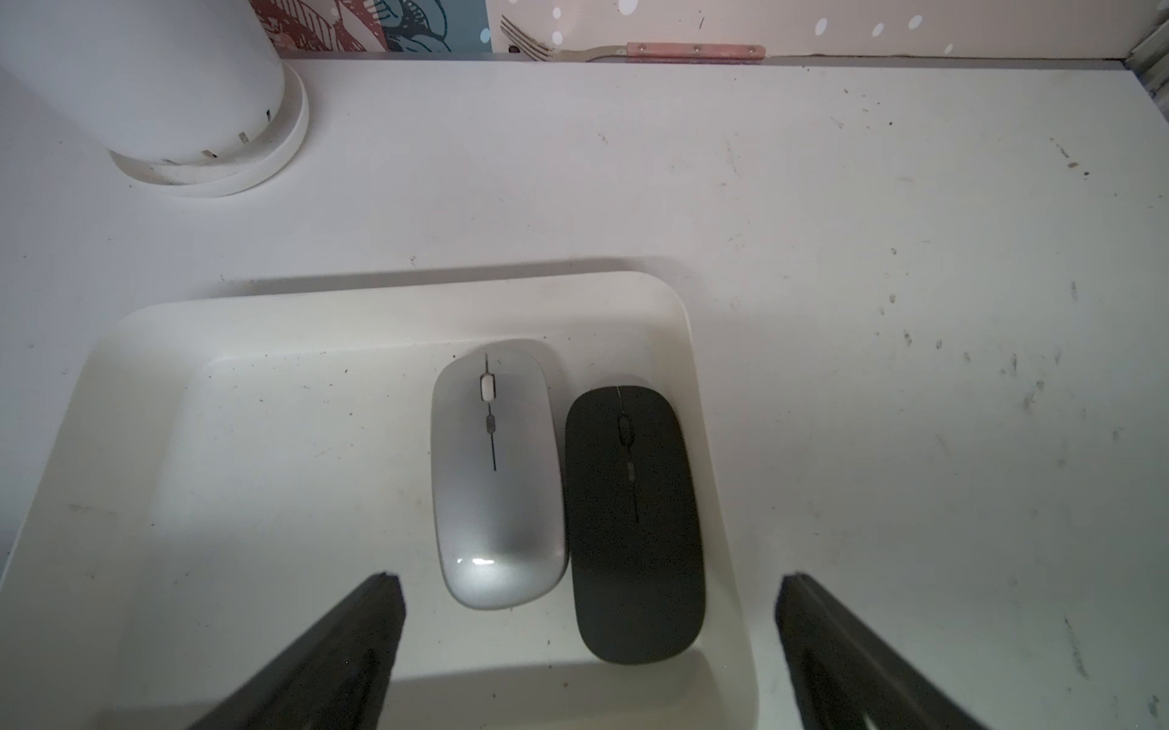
Pushing the storage box seen at <393, 298> rightward: does that bring it nearer the image centre? Format: JSON
=> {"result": "yes"}
If you were moving the storage box seen at <393, 298> instead, would you move it left or right, as the camera sees it, to put it dead centre? Format: JSON
=> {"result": "right"}
